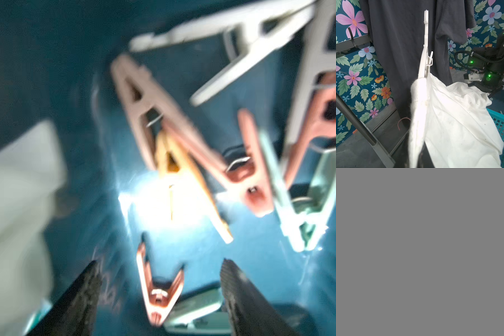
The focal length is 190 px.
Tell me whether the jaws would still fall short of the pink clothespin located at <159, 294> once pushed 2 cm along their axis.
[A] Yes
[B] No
[A] Yes
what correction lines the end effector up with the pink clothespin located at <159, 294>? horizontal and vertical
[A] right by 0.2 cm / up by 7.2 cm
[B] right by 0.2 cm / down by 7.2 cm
[B] right by 0.2 cm / down by 7.2 cm
